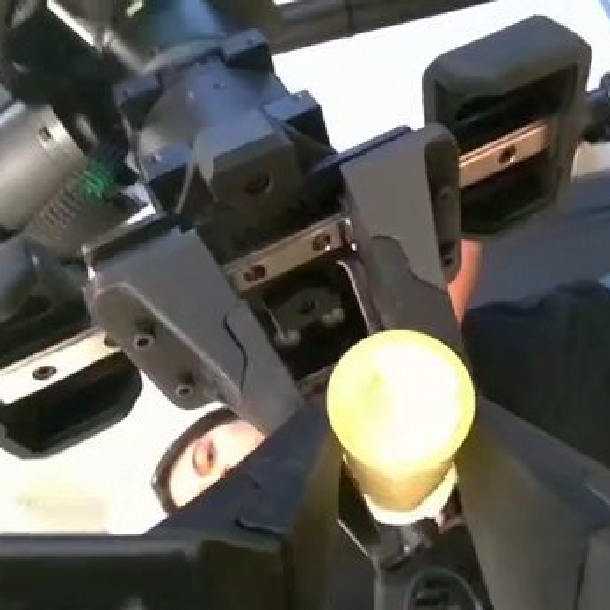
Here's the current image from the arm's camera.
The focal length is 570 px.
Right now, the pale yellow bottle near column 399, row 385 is 2 cm from the gripper tips.
